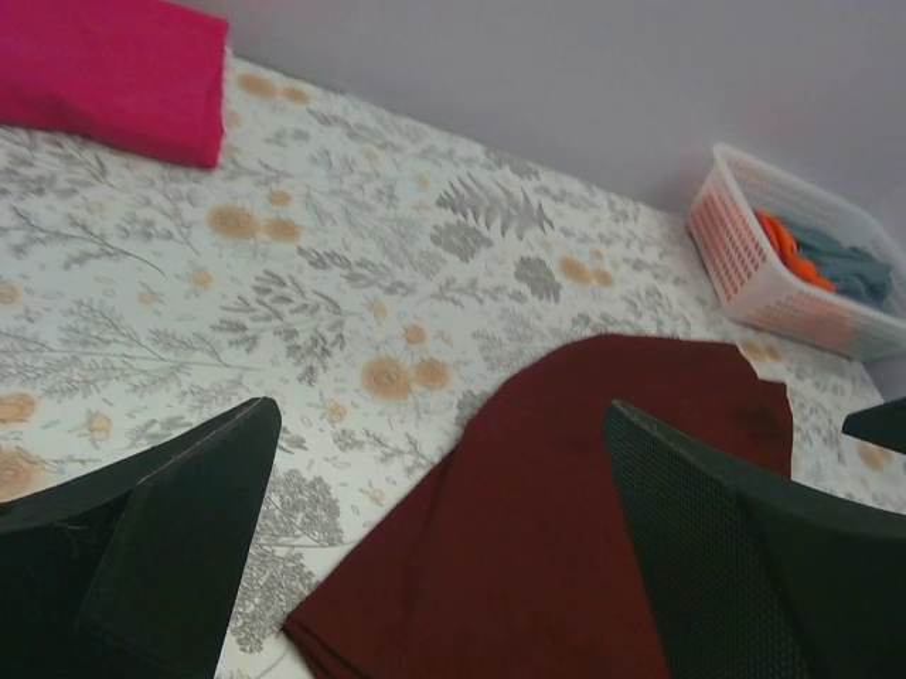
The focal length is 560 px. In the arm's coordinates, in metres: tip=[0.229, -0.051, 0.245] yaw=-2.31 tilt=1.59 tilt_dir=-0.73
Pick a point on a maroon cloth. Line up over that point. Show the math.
Maroon cloth: at (499, 572)
Spot straight below the gripper: (265, 618)
Error right in the picture ≈ 0.147 m
Error up in the picture ≈ 0.046 m
Picture right, in the arm's axes = (cos(yaw), sin(yaw)) = (cos(-2.31), sin(-2.31)) = (-0.674, -0.739)
Picture up, in the arm's axes = (-sin(yaw), cos(yaw)) = (0.739, -0.674)
Move = error right × picture right + error up × picture up = 0.147 × (-0.674, -0.739) + 0.046 × (0.739, -0.674) = (-0.065, -0.140) m
Target = tip + move = (0.229, -0.051) + (-0.065, -0.140) = (0.164, -0.191) m
Distance to move = √((-0.065)² + (-0.140)²) = 0.154 m
Lined up before moving (within 0.02 m)? 0.154 ≥ 0.02, so no
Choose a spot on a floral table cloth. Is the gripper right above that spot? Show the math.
Floral table cloth: at (370, 265)
Spot straight below the gripper: (265, 618)
Error right in the picture ≈ 0.027 m
Error up in the picture ≈ 0.290 m
Picture right, in the arm's axes = (cos(yaw), sin(yaw)) = (cos(-2.31), sin(-2.31)) = (-0.674, -0.739)
Picture up, in the arm's axes = (-sin(yaw), cos(yaw)) = (0.739, -0.674)
Move = error right × picture right + error up × picture up = 0.027 × (-0.674, -0.739) + 0.290 × (0.739, -0.674) = (0.196, -0.215) m
Target = tip + move = (0.229, -0.051) + (0.196, -0.215) = (0.425, -0.266) m
Distance to move = √(0.196² + (-0.215)²) = 0.291 m
Lined up (within 0.02 m)? 0.291 ≥ 0.02, so no
